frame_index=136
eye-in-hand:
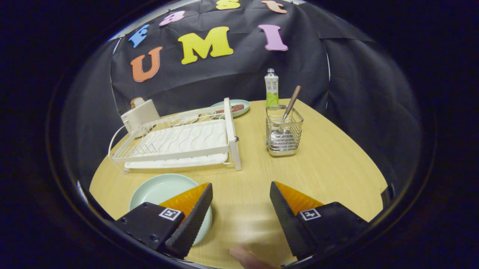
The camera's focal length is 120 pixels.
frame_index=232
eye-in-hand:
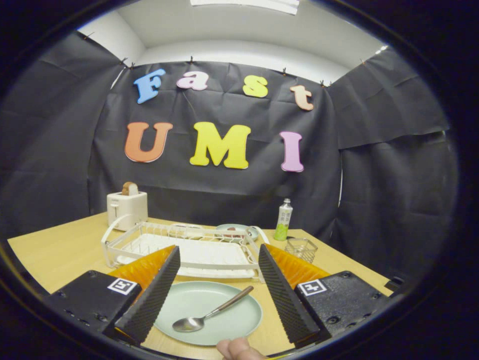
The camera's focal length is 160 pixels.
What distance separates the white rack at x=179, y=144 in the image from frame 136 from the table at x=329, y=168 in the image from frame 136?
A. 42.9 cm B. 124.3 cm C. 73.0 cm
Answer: A
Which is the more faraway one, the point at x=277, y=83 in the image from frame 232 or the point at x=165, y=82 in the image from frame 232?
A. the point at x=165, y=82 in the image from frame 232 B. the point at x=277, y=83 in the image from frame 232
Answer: B
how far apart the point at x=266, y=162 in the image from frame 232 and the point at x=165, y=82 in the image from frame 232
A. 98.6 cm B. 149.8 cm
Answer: A
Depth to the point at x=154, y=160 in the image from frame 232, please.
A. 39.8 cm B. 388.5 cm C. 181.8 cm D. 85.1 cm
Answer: D
